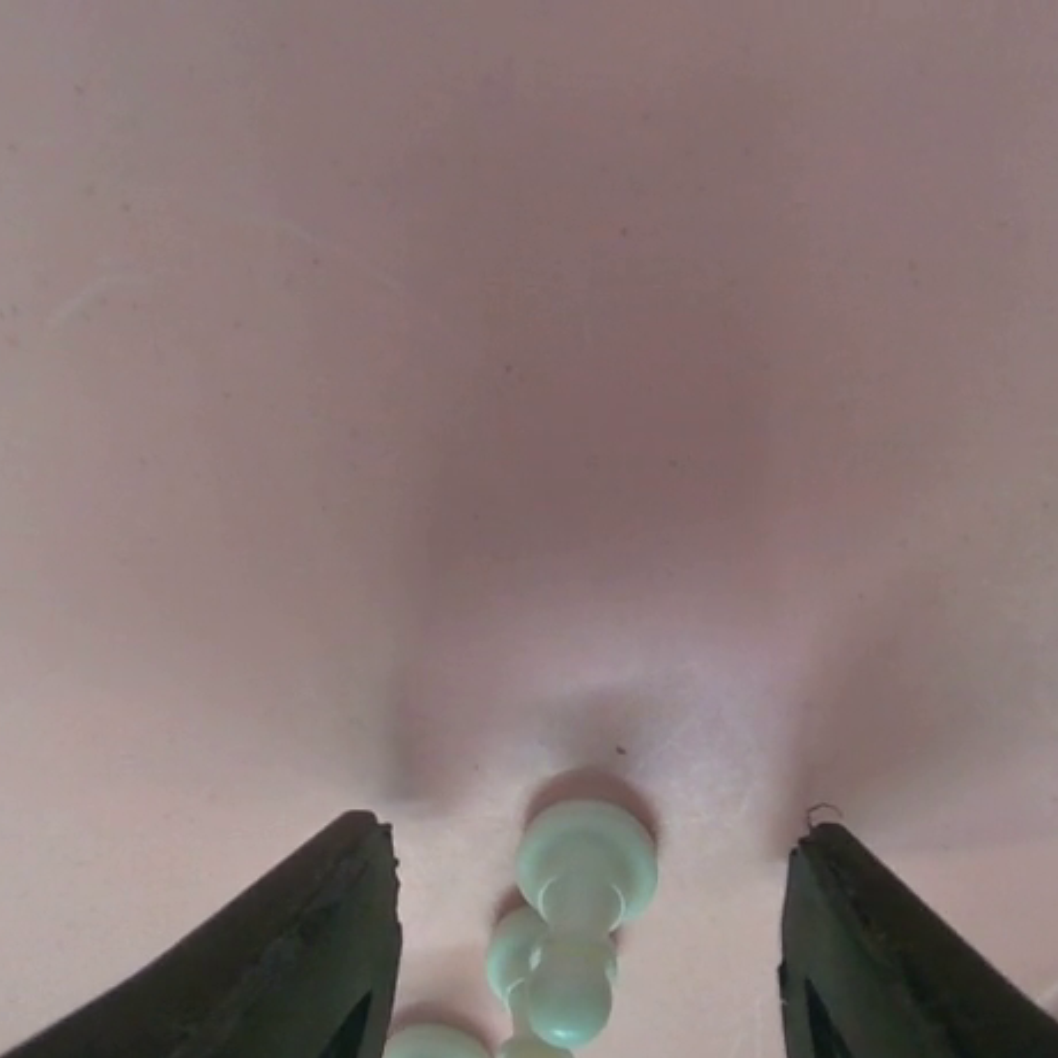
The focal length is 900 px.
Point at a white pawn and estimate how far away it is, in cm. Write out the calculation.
Pixel: (585, 856)
Edge pixels: (587, 801), (587, 1040)
Size in the image = 1040 - 801 = 239 px
Actual size: about 2.4 cm
Distance = focal length * actual size / size in the image = 900 * 2.4 / 239 = 9.0 cm
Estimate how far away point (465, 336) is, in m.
0.08
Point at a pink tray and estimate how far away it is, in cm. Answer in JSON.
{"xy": [401, 408], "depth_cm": 8.4}
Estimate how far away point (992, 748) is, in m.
0.09
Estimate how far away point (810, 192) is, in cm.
7.3
